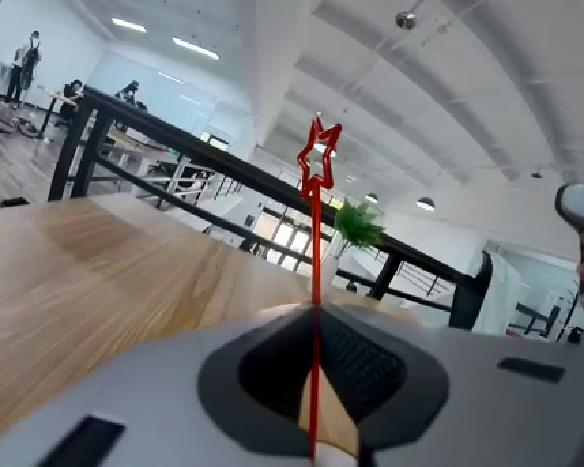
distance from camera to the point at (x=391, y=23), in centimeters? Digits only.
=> 166.8
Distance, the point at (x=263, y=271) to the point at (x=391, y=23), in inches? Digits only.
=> 131.4
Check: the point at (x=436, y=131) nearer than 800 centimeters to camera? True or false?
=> True.
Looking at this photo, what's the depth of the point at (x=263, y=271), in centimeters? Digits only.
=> 59.9
